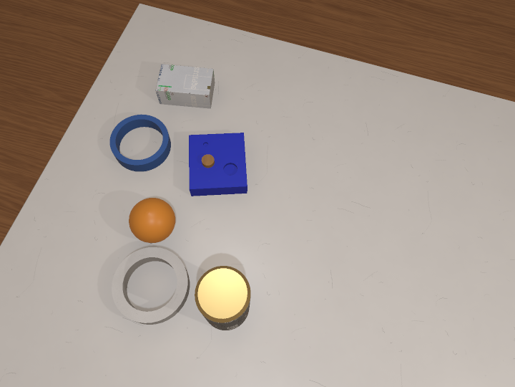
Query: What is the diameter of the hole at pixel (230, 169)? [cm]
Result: 2
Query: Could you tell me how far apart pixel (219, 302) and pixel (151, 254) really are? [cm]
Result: 17
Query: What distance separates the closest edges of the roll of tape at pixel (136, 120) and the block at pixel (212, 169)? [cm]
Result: 3
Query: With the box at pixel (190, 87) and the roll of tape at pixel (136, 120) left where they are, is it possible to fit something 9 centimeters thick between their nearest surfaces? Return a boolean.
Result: false
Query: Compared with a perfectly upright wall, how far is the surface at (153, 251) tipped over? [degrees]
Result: 90
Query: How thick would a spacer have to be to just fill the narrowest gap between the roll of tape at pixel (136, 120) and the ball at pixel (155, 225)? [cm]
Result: 7
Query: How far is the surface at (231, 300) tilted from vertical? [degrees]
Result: 90
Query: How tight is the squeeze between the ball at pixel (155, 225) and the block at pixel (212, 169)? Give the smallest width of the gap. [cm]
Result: 4
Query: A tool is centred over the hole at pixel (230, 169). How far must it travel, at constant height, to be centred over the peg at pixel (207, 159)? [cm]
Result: 4
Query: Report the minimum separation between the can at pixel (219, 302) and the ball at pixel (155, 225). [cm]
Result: 10
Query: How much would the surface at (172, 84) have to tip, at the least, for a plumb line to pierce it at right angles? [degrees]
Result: 0
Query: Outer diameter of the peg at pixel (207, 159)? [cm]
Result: 2
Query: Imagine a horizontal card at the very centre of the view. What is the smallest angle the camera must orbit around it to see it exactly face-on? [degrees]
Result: 23
